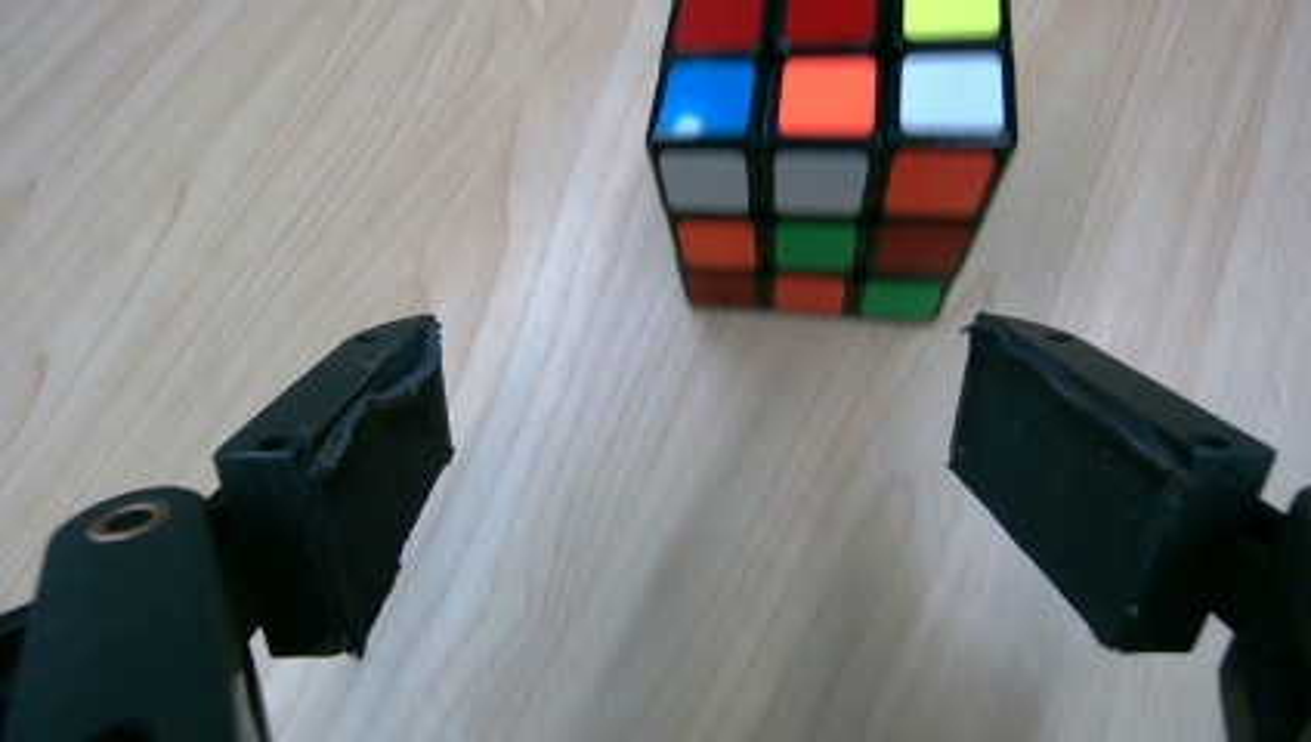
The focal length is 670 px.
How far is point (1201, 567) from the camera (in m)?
0.066
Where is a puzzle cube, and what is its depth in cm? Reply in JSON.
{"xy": [833, 156], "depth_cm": 10.4}
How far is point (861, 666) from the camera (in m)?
0.122
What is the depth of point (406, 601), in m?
0.143
